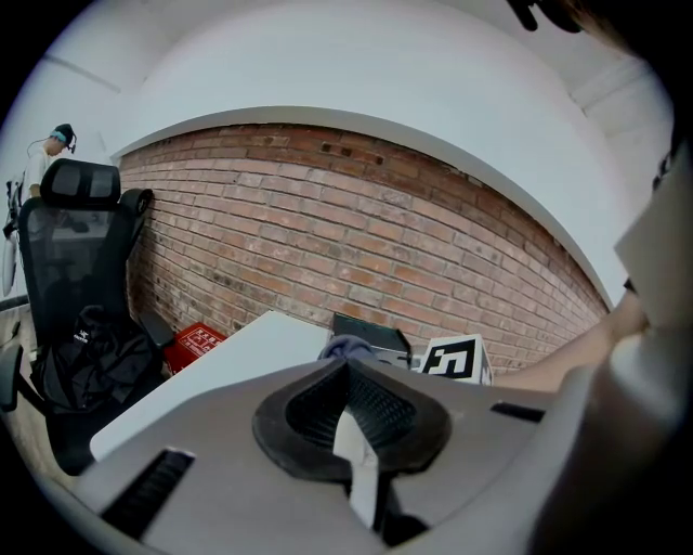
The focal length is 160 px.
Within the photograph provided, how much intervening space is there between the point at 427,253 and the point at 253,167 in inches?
28.75

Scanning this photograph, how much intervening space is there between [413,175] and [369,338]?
0.562 meters

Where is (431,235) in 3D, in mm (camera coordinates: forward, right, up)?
(518, 294, 142)

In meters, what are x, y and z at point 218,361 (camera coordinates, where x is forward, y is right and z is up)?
(0.274, -0.274, -0.181)

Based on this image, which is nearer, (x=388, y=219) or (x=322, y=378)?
(x=322, y=378)

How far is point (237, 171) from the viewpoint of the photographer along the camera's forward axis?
52.7 centimetres

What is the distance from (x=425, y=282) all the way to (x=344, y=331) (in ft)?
1.057

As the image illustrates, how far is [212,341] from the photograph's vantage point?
55.6 cm

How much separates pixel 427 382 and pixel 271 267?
59.7cm

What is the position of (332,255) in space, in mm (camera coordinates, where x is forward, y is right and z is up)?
(548, -45, 73)

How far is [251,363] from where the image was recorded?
31.3 centimetres

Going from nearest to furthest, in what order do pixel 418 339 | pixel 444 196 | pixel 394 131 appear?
pixel 394 131 < pixel 444 196 < pixel 418 339

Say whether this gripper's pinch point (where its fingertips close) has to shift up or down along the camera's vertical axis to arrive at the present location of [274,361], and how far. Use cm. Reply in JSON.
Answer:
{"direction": "down", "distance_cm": 14.9}

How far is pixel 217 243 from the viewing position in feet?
1.878

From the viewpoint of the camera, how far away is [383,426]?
0.066 metres

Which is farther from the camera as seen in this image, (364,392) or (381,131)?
(381,131)

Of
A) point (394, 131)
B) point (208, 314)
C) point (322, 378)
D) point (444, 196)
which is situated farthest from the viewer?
point (208, 314)

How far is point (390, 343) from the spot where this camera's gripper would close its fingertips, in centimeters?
40.4

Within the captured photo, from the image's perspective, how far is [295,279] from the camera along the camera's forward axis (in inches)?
22.36

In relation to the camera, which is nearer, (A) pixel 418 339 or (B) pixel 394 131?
(B) pixel 394 131

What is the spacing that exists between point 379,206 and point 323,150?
29.5 cm

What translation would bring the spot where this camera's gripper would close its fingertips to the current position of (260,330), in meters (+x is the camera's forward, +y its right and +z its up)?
(0.336, -0.266, -0.107)

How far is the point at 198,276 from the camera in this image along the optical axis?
1.971 ft

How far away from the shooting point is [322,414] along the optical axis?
7.6cm

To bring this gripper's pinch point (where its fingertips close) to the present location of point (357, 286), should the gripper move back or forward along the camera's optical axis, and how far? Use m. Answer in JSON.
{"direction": "forward", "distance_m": 0.446}

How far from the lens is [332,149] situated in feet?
1.632

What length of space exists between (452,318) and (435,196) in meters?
0.451
